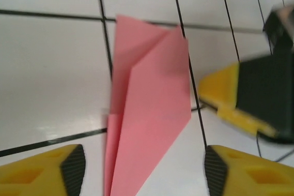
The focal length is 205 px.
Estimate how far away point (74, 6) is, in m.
0.179
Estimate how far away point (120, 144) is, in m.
0.177
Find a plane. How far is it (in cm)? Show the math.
Pixel: (148, 120)
Opposite edges: (144, 183), (157, 26)
Apparent span = sqrt((157 - 144)**2 + (183 - 26)**2) = 158 px
Actual span ~ 15.8 cm
Distance from the camera = focal length * actual span / apparent span = 205 * 15.8 / 158 = 20.5 cm
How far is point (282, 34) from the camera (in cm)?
19.4
